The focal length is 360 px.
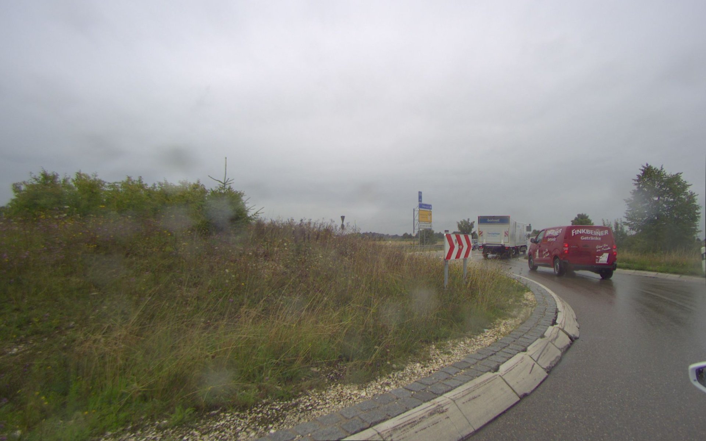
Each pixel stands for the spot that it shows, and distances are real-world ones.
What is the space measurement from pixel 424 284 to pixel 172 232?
5.18 meters

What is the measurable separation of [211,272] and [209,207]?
2481mm

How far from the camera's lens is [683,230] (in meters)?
22.9

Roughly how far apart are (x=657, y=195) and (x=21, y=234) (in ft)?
100

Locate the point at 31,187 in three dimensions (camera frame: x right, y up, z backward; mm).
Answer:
(-8974, 945, -10021)

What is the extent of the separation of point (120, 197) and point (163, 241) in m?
4.37

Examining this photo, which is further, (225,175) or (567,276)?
(567,276)

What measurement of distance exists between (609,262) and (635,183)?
56.2 ft

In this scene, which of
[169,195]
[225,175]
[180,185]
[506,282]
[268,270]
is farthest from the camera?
[180,185]

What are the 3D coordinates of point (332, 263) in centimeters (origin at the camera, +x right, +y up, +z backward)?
(-43, -71, -663)

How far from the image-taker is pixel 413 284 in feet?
23.9

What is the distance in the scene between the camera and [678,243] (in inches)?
932

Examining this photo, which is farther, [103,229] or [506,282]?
[506,282]

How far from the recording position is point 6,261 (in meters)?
5.11

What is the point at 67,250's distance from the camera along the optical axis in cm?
550

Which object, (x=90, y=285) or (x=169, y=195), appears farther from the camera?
(x=169, y=195)

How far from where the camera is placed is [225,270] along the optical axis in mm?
5486

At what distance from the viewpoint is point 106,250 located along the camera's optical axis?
20.1 ft

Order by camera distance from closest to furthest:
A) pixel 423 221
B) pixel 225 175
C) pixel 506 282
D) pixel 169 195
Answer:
pixel 225 175 → pixel 506 282 → pixel 169 195 → pixel 423 221

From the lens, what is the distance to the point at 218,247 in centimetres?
692

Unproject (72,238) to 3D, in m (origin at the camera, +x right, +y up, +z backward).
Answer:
(-4.77, -0.25, -6.10)

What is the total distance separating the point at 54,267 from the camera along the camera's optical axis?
5.01 metres

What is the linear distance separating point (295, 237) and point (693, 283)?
1256 centimetres
